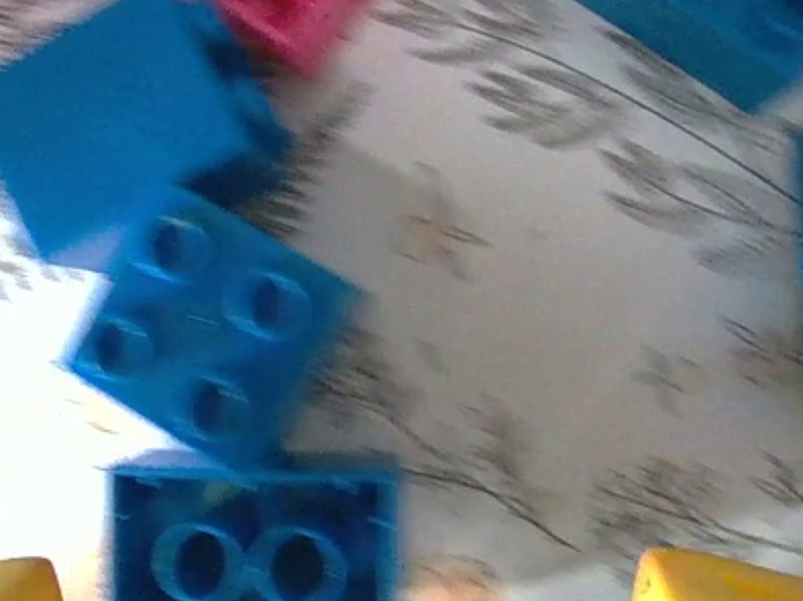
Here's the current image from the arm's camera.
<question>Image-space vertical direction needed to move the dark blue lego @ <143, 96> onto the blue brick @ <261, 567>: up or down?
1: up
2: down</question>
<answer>2: down</answer>
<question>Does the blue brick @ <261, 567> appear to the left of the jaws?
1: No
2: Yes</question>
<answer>2: Yes</answer>
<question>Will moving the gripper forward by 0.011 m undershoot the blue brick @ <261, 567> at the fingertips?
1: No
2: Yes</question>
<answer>2: Yes</answer>
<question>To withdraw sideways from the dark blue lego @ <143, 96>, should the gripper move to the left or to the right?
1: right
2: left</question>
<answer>1: right</answer>
